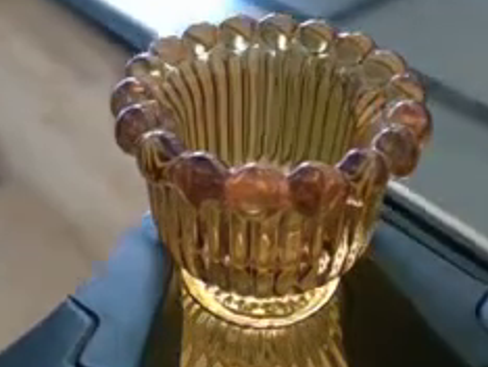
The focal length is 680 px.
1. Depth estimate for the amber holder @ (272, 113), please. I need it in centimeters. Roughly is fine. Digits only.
10
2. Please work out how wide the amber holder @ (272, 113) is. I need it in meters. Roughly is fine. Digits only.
0.04
